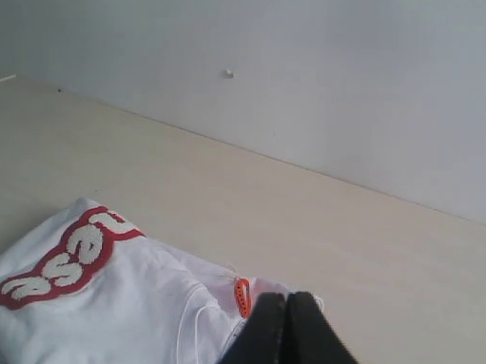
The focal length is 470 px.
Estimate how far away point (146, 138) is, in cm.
76.5
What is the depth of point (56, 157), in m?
0.703
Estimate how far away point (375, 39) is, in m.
0.560
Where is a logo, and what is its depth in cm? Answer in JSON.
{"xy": [83, 251], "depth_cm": 51.4}
